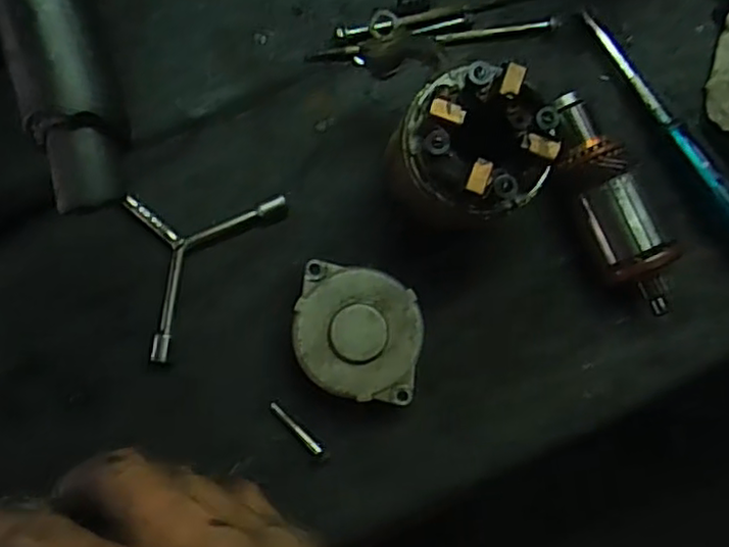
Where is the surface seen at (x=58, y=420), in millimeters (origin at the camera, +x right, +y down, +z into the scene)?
(-185, 89, 423)

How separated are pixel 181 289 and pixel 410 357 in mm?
149

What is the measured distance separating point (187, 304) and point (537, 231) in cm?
22.3

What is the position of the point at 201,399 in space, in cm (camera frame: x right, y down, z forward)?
(-10.1, 7.8, 43.2)

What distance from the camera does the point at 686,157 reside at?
450 mm

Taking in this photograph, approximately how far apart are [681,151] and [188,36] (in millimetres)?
327

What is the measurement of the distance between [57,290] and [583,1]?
1.299ft

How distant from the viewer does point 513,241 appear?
0.438 meters

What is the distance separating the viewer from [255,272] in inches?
17.44

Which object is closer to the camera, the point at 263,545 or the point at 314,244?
the point at 263,545

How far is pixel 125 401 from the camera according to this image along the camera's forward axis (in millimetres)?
426

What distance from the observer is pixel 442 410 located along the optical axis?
439 millimetres

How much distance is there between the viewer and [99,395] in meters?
0.426

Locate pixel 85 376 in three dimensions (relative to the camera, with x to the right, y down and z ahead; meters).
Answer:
(-0.171, 0.063, 0.428)

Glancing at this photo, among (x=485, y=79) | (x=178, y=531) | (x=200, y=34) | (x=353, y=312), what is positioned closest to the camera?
(x=178, y=531)

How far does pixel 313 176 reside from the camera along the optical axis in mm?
448

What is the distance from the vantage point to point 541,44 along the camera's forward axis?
0.480 m

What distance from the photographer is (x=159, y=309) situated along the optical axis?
0.433 metres

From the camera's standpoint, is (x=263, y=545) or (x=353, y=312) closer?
(x=263, y=545)

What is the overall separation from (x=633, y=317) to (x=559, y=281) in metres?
0.060

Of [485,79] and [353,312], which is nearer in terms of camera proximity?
[485,79]

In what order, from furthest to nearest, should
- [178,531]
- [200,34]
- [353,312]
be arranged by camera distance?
[200,34] > [353,312] > [178,531]

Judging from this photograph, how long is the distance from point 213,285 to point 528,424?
0.714ft
